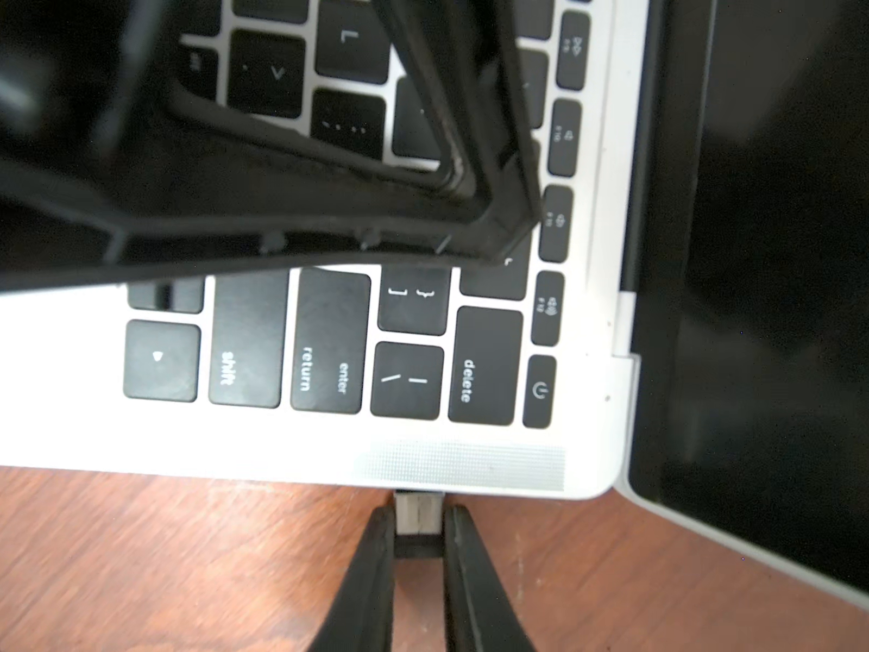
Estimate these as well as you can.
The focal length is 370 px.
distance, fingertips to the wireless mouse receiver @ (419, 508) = 0.7 centimetres
